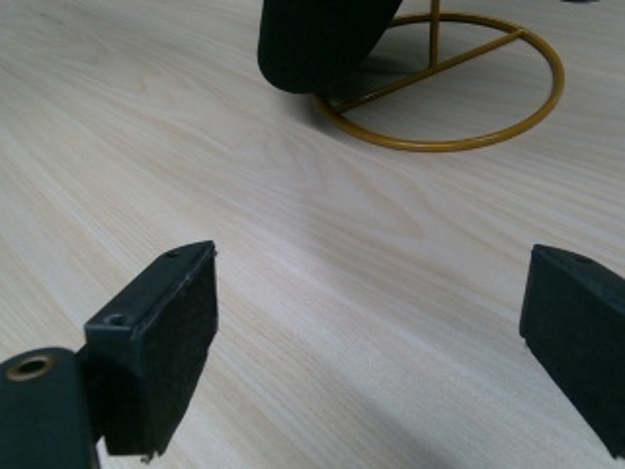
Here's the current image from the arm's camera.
Tell me how much more distant the surface at [38, 333] is than the surface at [594, 442].
A. 0.03 m
B. 0.01 m
C. 0.06 m
Answer: C
how far between the surface at [327, 110] and the surface at [235, 161]
A. 0.02 m
B. 0.01 m
C. 0.07 m
D. 0.03 m
Answer: C
How far from the camera would you say the surface at [250, 167] is?
A. 0.43 m
B. 0.25 m
Answer: B
Can you tell me whether the surface at [586, 163] or the surface at [327, 110] is closer to the camera?
A. the surface at [586, 163]
B. the surface at [327, 110]
Answer: A
Which of the surface at [235, 161] and the surface at [319, 251] is at the front, depth-wise?
A. the surface at [319, 251]
B. the surface at [235, 161]
Answer: A
In three-dimensional space, how far apart are the surface at [38, 333] and the surface at [319, 251]?
A. 0.13 m
B. 0.22 m
Answer: A
